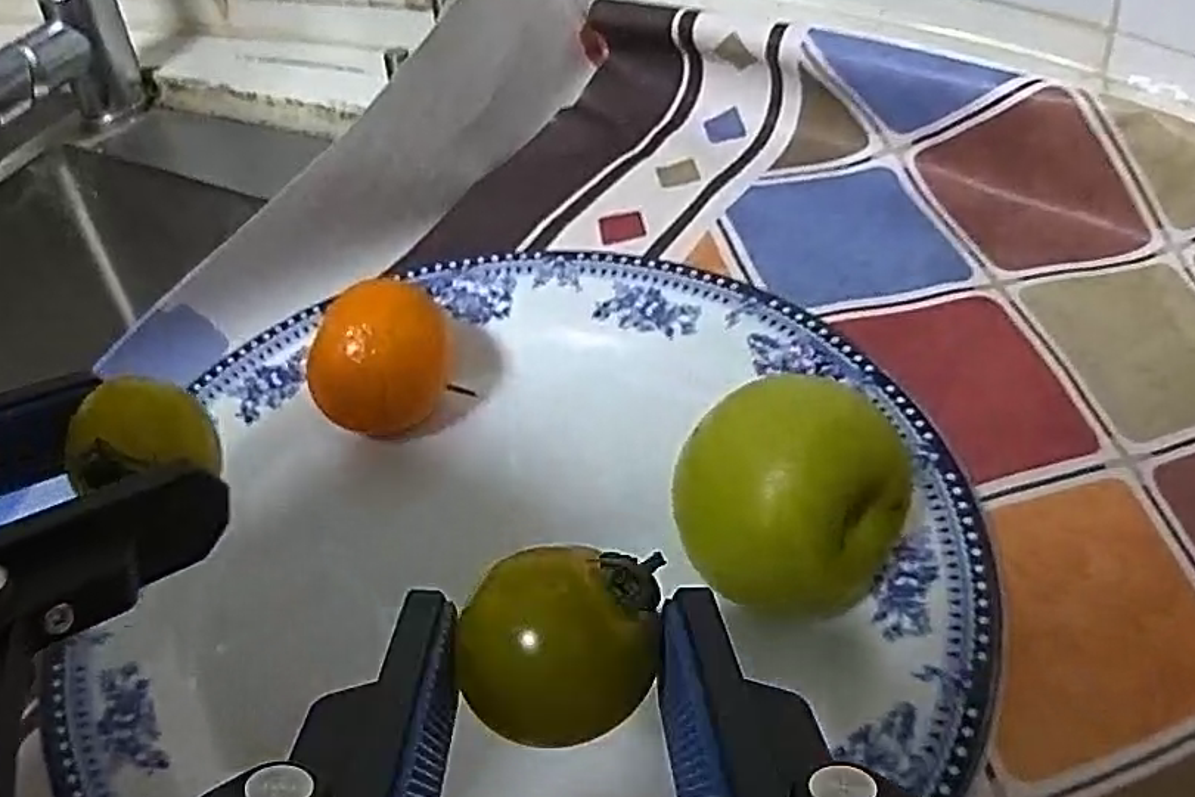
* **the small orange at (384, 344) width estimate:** 1.4 inches.
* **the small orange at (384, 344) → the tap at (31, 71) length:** 13.4 inches.
